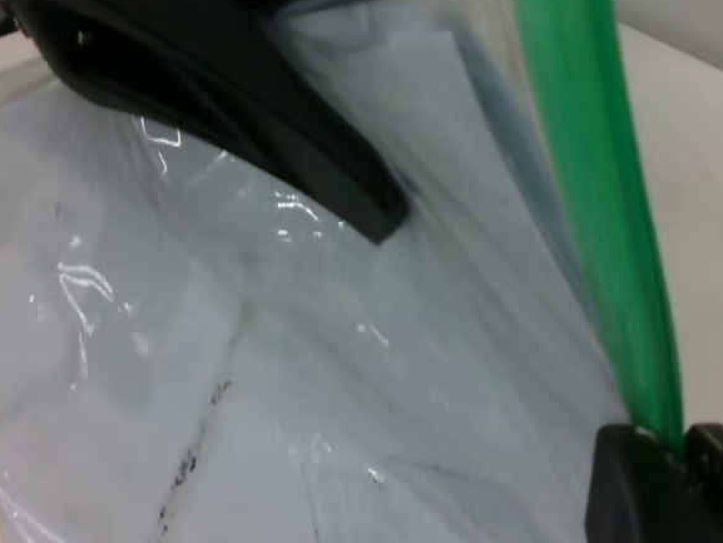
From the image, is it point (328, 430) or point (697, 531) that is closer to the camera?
point (697, 531)

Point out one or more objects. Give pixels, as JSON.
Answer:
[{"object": "green zipper", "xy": [594, 195]}]

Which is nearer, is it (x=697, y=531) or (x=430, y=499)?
(x=697, y=531)

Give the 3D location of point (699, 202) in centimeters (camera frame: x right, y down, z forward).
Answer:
(12.8, -2.6, 29.3)

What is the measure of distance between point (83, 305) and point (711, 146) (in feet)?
0.89

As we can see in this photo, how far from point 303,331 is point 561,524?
121mm

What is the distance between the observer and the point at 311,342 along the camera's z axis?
0.30m

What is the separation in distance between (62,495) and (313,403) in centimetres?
10.7

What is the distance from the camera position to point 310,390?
29.4cm

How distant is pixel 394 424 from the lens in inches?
11.06

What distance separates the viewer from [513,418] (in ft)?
0.88

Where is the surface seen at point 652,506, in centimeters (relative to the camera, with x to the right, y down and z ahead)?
(4.0, 3.2, 10.4)

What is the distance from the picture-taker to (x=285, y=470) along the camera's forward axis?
281 mm

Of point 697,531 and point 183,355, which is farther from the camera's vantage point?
point 183,355

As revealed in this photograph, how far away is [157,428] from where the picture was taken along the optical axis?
304 mm

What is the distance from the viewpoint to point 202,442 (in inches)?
11.63

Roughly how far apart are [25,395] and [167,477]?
0.266ft

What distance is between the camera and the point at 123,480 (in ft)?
0.97
